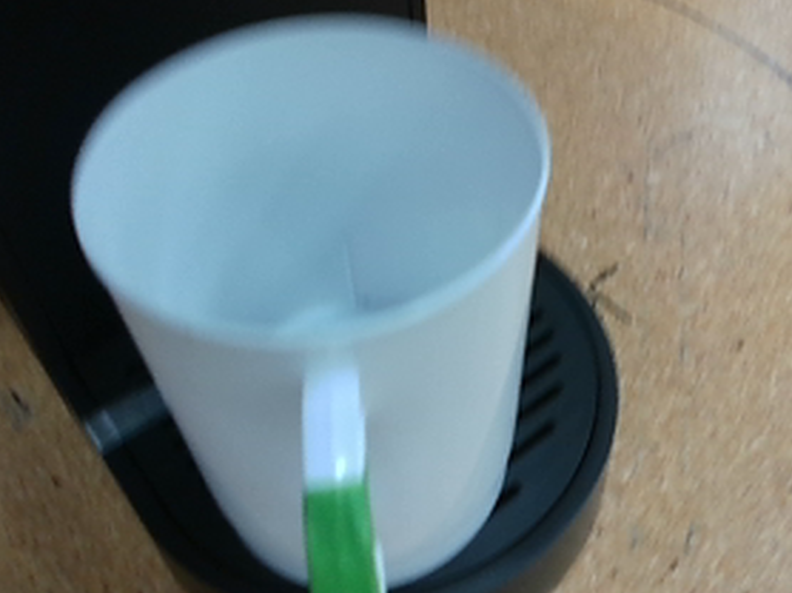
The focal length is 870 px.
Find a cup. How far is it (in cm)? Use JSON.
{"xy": [311, 249], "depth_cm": 19.2}
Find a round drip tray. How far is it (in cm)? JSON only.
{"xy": [568, 406], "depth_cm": 20.5}
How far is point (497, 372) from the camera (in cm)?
14.6
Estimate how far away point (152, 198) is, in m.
0.16
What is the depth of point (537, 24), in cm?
36.9
